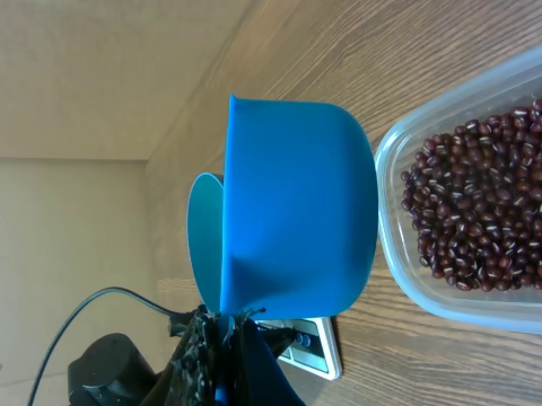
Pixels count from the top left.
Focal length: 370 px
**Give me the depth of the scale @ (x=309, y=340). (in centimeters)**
40.3

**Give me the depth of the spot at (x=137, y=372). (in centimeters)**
33.6

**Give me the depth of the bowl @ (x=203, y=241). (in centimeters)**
48.4

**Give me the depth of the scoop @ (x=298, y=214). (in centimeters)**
9.4

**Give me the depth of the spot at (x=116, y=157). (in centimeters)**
101.3

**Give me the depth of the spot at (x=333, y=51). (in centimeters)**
36.9

